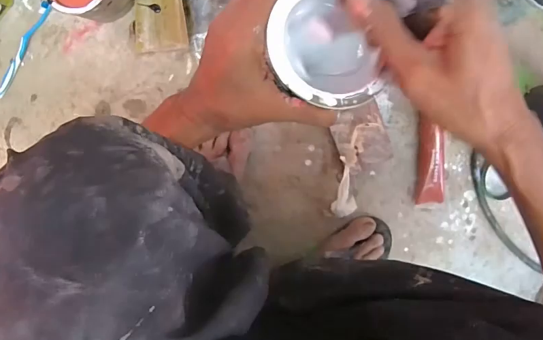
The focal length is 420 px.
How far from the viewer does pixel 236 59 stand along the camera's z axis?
32.0 cm

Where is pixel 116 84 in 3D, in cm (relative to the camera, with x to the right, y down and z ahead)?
(-22.9, -13.2, 59.0)

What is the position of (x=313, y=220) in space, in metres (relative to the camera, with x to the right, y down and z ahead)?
(0.065, 0.076, 0.639)

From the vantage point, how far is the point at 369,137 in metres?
0.600

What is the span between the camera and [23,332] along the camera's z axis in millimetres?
112

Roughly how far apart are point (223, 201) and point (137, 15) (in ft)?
0.986

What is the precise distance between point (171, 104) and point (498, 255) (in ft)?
2.044

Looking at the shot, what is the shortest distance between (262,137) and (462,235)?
378mm

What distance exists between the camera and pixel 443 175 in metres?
0.633

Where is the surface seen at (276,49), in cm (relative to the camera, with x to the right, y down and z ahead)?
(0.5, -9.2, 31.3)

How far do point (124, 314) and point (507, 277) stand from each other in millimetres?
759

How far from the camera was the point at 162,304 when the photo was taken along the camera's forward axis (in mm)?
136

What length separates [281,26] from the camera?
12.20 inches

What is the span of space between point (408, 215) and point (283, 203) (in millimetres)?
206

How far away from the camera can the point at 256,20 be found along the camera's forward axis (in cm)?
30.7

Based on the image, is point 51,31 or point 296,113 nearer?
point 296,113

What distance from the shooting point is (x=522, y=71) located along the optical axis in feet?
1.935

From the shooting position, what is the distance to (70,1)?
0.447 m

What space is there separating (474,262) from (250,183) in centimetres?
42.1
